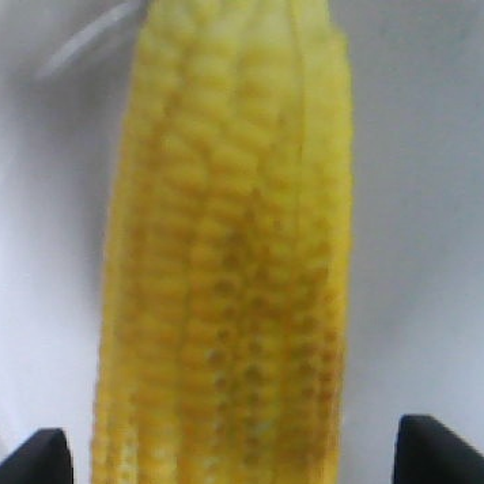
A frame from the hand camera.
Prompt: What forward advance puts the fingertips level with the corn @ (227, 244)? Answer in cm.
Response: 0.7

